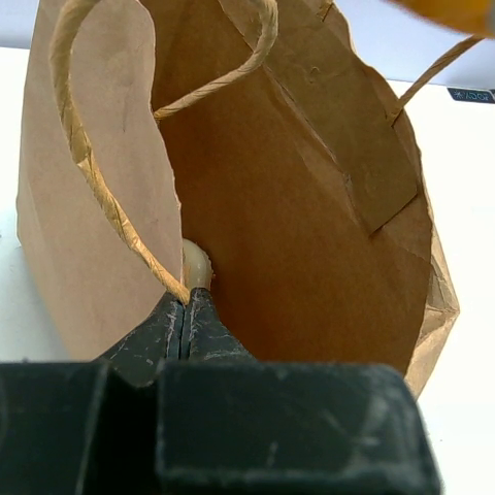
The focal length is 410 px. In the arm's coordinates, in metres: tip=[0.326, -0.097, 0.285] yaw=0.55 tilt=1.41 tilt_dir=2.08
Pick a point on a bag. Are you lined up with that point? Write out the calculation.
Bag: at (291, 167)
Going straight down, the gripper lands at: (125, 407)
Error right in the picture ≈ 0.072 m
Error up in the picture ≈ 0.113 m
Picture right, in the arm's axes = (cos(yaw), sin(yaw)) = (cos(0.55), sin(0.55)) = (0.853, 0.523)
Picture up, in the arm's axes = (-sin(yaw), cos(yaw)) = (-0.523, 0.853)
Move = error right · picture right + error up · picture up = 0.072 · (0.853, 0.523) + 0.113 · (-0.523, 0.853) = (0.002, 0.134) m
New position = tip + move = (0.326, -0.097) + (0.002, 0.134) = (0.328, 0.037) m
Length of the move = √(0.002² + 0.134²) = 0.134 m
Lined up (within 0.02 m)? 0.134 ≥ 0.02, so no
